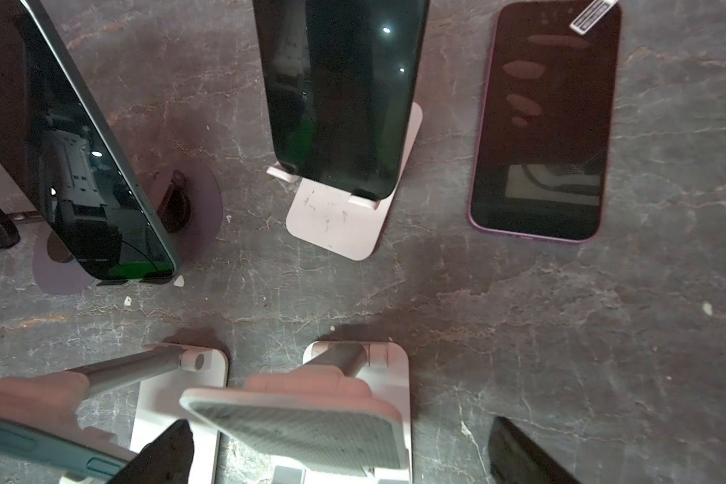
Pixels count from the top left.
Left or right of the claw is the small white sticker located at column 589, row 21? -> Right.
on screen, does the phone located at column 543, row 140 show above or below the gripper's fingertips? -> Above.
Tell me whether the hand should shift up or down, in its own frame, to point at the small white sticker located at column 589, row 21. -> Up.
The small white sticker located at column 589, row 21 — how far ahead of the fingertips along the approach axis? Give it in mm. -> 175 millimetres.
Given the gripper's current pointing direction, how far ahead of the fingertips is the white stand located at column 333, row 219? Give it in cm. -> 14.1 centimetres.
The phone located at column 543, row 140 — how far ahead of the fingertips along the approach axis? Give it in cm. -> 14.0 centimetres.
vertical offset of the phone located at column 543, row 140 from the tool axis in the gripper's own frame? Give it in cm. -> Up: 6.5 centimetres.
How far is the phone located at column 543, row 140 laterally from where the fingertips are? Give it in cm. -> Right: 12.5 centimetres.
